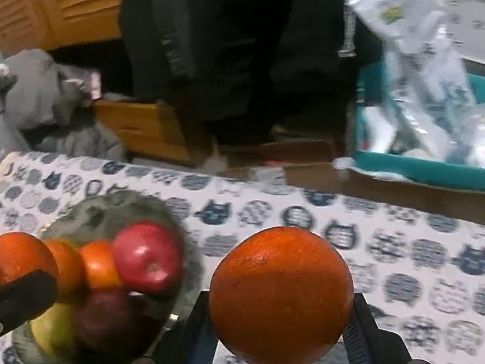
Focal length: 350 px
Question: If the photo were rotated 180 degrees, which side of the apple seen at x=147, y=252 would the orange seen at x=281, y=297 be on, right or left?
Answer: left

Question: Which way must the camera pan, left or right, for the bowl seen at x=100, y=216 to arrive at the middle of the frame?
Answer: left

Question: Told to pick the object farther right in the photo, which should the robot choose: the orange seen at x=281, y=297 or the apple?
Answer: the orange

